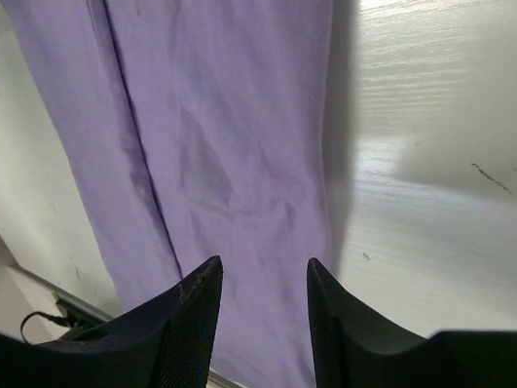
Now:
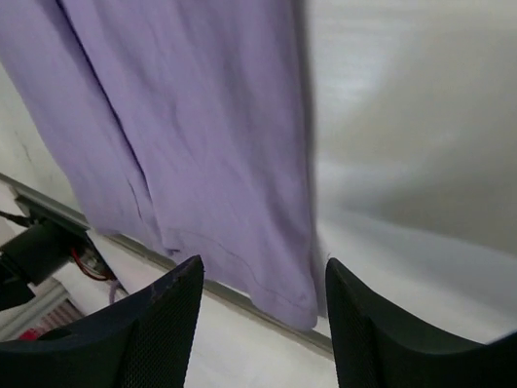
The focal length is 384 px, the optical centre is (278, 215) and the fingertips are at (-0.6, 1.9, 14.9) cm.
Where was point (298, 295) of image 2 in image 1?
out of view
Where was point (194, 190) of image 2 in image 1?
[228, 322]
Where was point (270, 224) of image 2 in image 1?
[290, 355]
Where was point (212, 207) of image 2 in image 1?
[242, 335]
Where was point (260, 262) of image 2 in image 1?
[278, 380]
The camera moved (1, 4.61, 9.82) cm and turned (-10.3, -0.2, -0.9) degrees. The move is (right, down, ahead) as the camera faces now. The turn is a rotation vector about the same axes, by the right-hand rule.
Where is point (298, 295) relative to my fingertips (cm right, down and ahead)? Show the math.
Same point in image 1: out of view, so can't triangulate
Depth by eye ≈ 20.7 cm
Right of the camera = (x - centre x) × depth / focal length = (298 - 278) × 20.7 / 384 = 1.1 cm
Down from the camera = (y - centre y) × depth / focal length = (295 - 215) × 20.7 / 384 = 4.3 cm
From the fingertips = (right, down, depth) - fingertips = (1.1, 4.3, 20.7) - (-0.6, 1.9, 14.9) = (1.7, 2.4, 5.8) cm
Between the fingers? no
